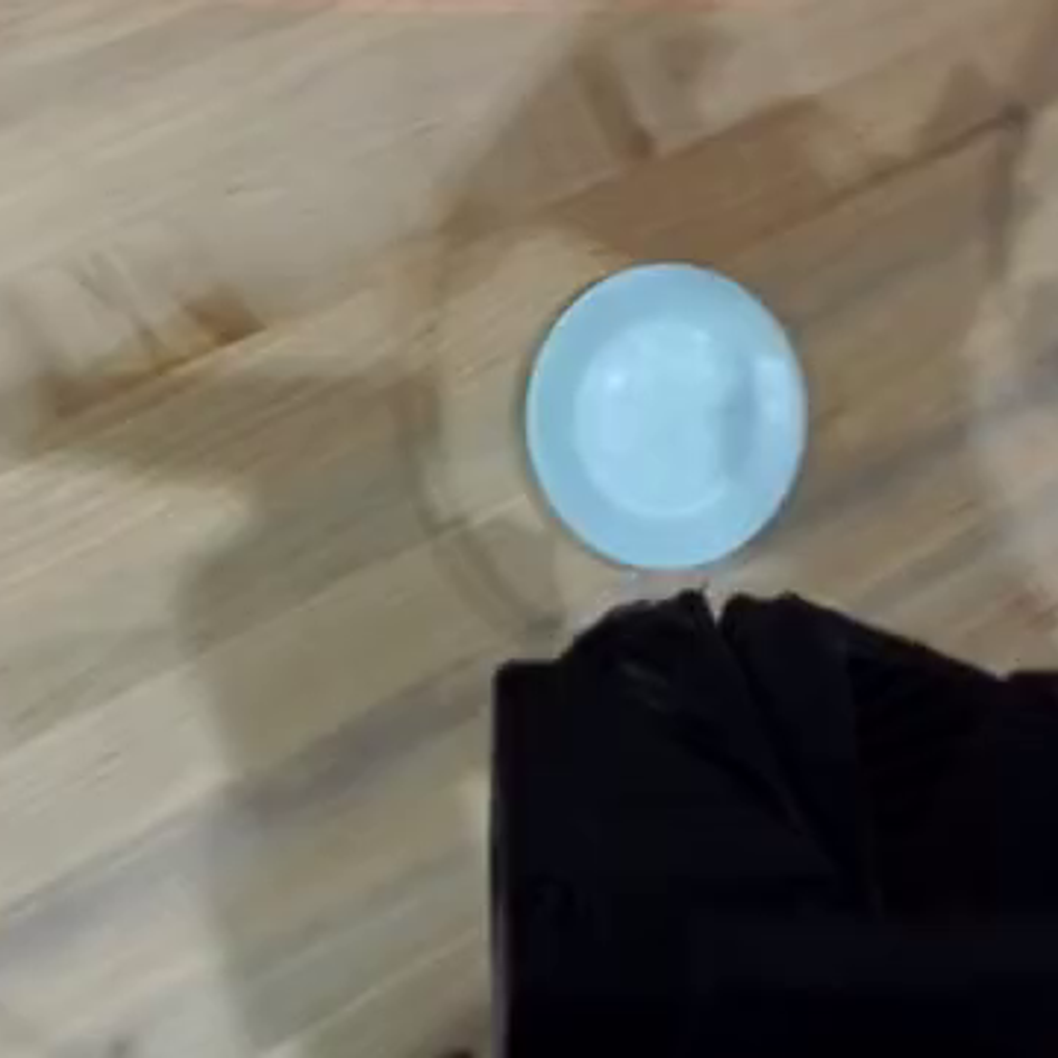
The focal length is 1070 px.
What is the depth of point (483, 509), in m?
0.397
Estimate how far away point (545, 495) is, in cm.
39.6
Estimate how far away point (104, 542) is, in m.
0.362
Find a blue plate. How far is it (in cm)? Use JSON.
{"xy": [668, 415], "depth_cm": 41.1}
